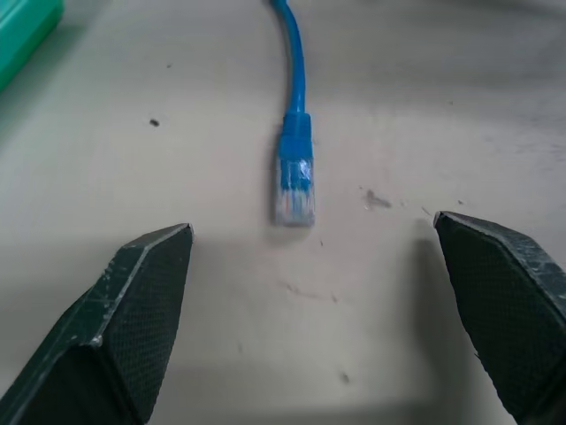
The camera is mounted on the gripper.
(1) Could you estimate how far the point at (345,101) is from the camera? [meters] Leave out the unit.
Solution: 0.127
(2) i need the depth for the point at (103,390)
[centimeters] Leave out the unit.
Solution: 6.0
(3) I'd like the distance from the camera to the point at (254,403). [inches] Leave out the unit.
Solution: 3.4
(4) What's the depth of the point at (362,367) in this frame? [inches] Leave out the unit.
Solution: 3.5
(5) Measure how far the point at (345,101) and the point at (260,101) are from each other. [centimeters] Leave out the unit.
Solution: 3.1
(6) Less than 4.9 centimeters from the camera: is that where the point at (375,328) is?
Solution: no
